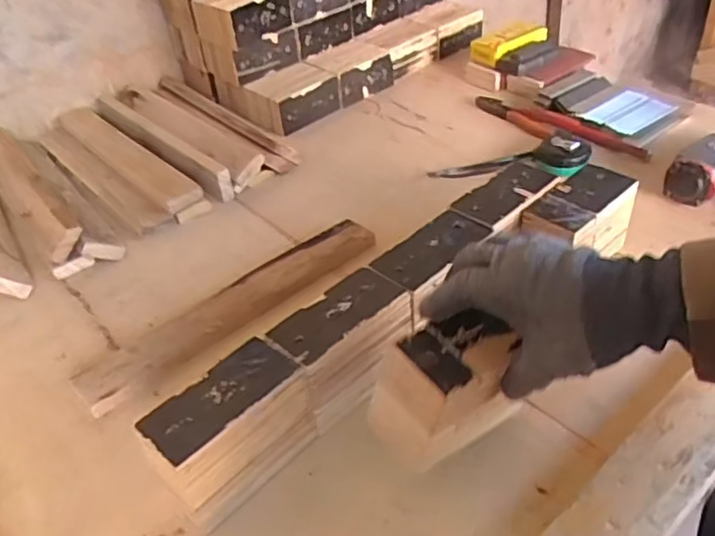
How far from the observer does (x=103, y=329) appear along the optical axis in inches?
26.88

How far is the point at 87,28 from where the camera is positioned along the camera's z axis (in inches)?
38.10

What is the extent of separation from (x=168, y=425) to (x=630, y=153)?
67.8cm

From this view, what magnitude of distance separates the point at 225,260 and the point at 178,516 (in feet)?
1.081

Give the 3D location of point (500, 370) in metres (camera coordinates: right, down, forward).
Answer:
(0.100, 0.072, 0.449)

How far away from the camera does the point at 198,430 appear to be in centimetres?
46.5

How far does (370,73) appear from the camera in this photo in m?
1.022

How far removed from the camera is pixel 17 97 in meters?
0.943

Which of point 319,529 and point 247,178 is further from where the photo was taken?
point 247,178

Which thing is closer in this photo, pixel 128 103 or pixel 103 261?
pixel 103 261

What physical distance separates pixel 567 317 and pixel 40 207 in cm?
64.2

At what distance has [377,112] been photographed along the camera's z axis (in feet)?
3.278

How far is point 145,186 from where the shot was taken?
2.782 feet

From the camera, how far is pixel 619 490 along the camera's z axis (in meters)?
0.470

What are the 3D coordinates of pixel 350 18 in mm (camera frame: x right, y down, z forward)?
(-11, -403, 1041)

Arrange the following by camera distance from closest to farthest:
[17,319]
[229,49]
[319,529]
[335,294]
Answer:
[319,529]
[335,294]
[17,319]
[229,49]

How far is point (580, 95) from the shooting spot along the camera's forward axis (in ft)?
3.150

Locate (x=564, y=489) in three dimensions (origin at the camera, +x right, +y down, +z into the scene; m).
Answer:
(0.161, 0.172, 0.497)

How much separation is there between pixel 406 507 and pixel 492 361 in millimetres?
136

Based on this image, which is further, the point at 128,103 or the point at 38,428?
the point at 128,103

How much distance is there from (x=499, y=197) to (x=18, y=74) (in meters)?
0.714

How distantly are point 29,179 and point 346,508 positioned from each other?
1.984 ft

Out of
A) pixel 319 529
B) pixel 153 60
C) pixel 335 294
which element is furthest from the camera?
pixel 153 60
